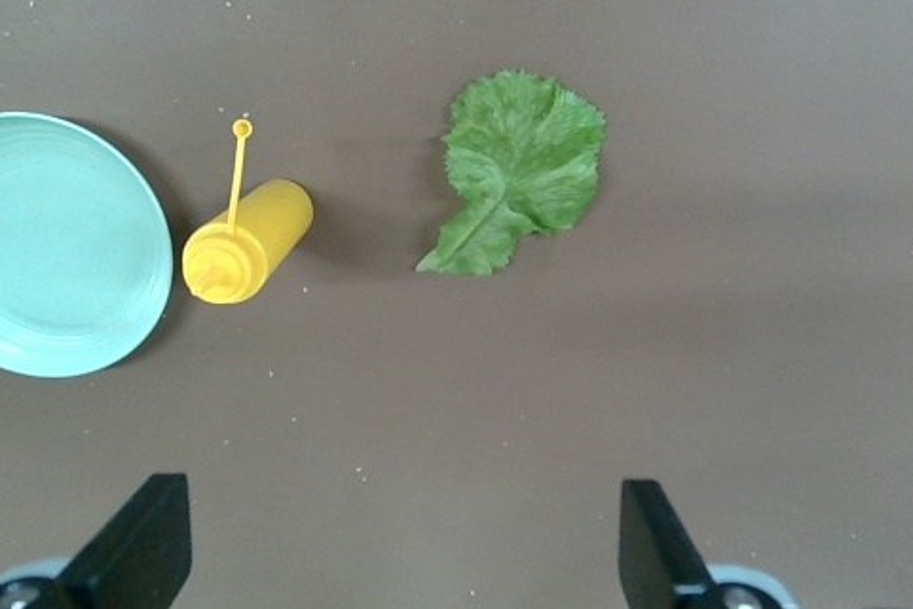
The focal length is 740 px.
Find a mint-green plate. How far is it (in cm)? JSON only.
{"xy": [31, 234], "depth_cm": 54.4}
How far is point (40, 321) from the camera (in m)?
0.56
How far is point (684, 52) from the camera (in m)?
0.52
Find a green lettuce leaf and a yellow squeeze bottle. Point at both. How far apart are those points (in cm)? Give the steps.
Green lettuce leaf: at (524, 139), depth ≈ 52.4 cm
Yellow squeeze bottle: at (234, 253), depth ≈ 39.9 cm
Offset in the image plane ≈ 18.5 cm
Depth offset = 52.4 − 39.9 = 12.5 cm
Straight-line distance = √(offset in the image plane² + depth offset²) = √(18.5² + 12.5²) = 22.3 cm
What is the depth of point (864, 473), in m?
0.60
